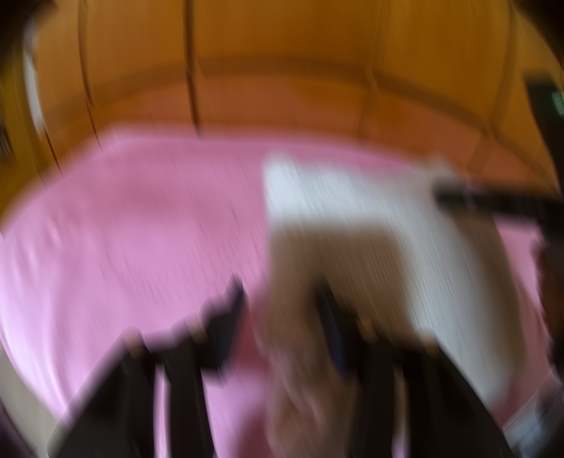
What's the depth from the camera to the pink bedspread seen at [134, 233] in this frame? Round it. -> 0.20 m.
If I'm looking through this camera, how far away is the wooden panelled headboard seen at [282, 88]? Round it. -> 0.37 m.
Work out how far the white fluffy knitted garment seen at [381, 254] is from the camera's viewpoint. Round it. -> 0.13 m.
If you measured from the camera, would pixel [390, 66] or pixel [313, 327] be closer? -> Pixel [313, 327].
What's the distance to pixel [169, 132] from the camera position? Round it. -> 0.41 m.
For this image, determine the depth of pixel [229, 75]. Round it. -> 0.35 m.
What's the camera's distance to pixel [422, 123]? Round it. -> 0.37 m.
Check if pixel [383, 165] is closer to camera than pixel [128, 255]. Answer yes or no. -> No.
